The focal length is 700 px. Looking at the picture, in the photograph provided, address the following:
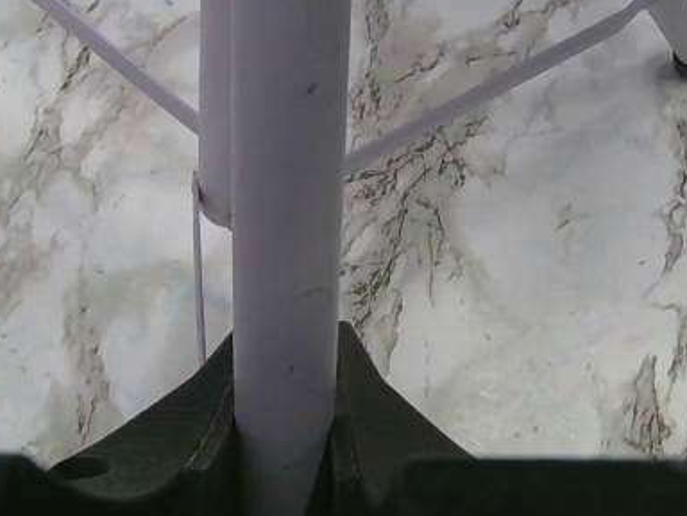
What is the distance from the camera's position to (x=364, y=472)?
72 millimetres

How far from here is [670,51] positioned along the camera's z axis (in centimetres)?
35.5

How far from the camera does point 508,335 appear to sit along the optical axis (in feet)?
0.918

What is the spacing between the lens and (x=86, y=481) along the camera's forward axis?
2.62 inches

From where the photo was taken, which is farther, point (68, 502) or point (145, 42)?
point (145, 42)

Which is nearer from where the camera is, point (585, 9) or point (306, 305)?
point (306, 305)

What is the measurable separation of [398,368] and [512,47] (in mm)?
169

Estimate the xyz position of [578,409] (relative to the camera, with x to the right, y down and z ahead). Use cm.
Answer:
(9.1, 5.9, 27.4)

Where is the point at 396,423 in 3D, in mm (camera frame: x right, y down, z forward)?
(7, 21, 90)

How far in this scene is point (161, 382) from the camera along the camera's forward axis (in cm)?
24.6

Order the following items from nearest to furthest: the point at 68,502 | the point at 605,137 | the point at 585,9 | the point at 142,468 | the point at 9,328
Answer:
the point at 68,502
the point at 142,468
the point at 9,328
the point at 605,137
the point at 585,9

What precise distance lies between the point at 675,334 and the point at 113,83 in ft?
0.838

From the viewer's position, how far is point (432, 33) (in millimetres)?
328

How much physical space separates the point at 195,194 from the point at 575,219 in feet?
0.533

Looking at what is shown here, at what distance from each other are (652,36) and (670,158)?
2.80 inches

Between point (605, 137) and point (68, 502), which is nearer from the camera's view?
point (68, 502)

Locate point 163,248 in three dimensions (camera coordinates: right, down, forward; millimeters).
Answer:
(-68, -4, 263)

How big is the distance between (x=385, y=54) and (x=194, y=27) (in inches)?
3.38

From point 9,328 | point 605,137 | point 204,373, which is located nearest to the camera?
point 204,373

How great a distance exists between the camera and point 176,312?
256 millimetres

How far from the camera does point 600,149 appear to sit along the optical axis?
1.059 ft

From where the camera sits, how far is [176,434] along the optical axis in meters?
0.085

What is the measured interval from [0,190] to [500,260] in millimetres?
197
